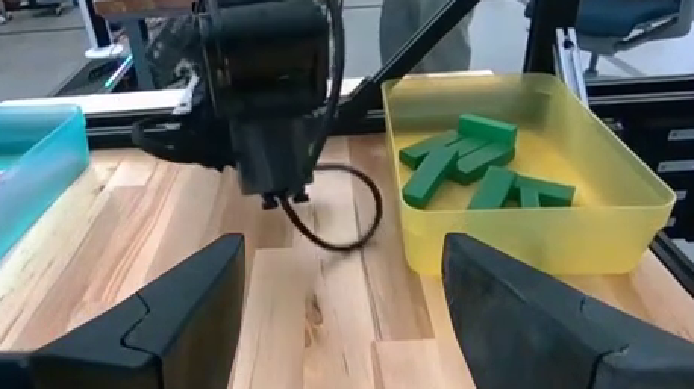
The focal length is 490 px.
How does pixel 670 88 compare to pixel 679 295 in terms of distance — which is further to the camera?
pixel 670 88

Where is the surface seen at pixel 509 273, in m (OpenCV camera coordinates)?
(0.028, 0.013, 0.088)

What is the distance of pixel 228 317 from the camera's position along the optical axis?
0.09 m

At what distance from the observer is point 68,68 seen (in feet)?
11.06

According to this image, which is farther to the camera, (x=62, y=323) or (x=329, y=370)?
(x=62, y=323)

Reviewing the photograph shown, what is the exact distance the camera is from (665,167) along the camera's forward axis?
62.9cm

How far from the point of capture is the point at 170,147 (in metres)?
0.42

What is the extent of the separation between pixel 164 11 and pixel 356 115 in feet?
3.83

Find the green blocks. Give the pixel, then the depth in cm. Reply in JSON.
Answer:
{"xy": [468, 161], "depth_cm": 50.2}

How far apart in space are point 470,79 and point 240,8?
350mm

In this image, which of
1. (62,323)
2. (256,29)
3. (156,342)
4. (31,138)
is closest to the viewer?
(156,342)

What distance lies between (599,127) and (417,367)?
28.7 centimetres

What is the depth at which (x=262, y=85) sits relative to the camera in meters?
0.33

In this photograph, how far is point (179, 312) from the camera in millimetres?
68

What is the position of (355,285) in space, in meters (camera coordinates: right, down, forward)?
(0.005, 0.069, 0.381)

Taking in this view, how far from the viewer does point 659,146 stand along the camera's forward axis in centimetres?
61.4

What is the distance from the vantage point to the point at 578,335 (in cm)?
6.8

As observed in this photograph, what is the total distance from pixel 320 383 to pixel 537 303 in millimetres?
259
